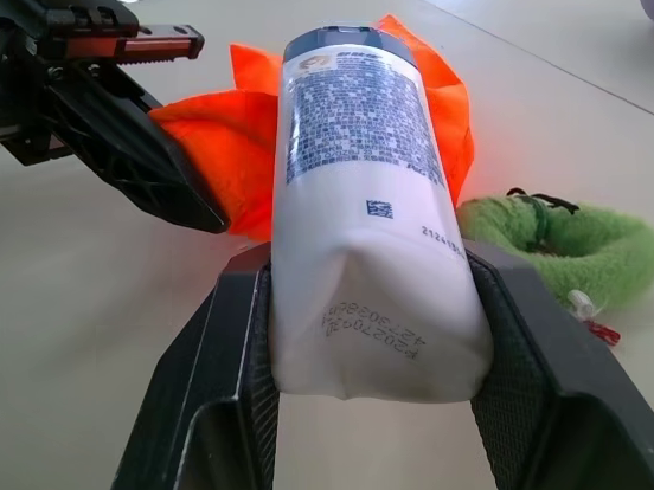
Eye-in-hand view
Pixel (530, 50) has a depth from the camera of 0.351 meters.
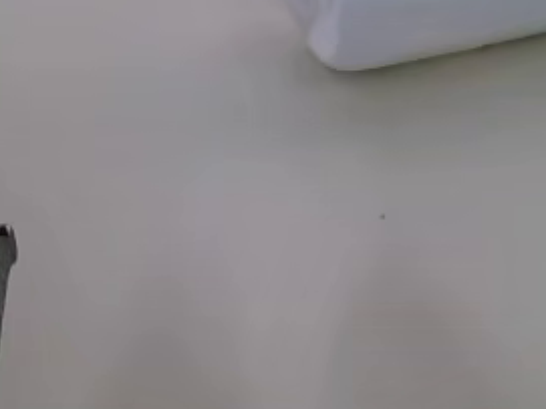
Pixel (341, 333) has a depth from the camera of 0.131 meters.
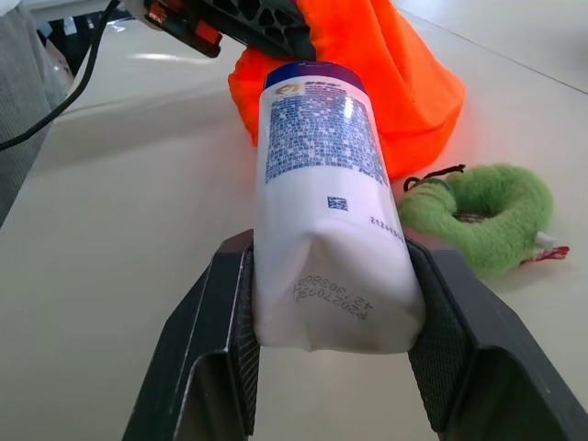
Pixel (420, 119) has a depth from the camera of 0.174 meters.
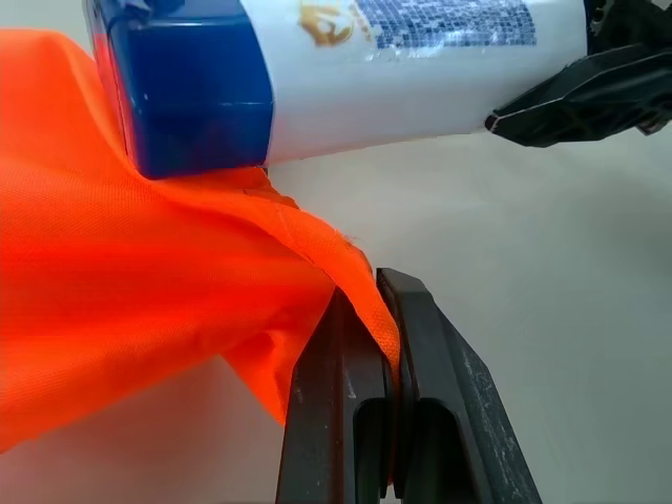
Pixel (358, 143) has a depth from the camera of 0.099 meters.
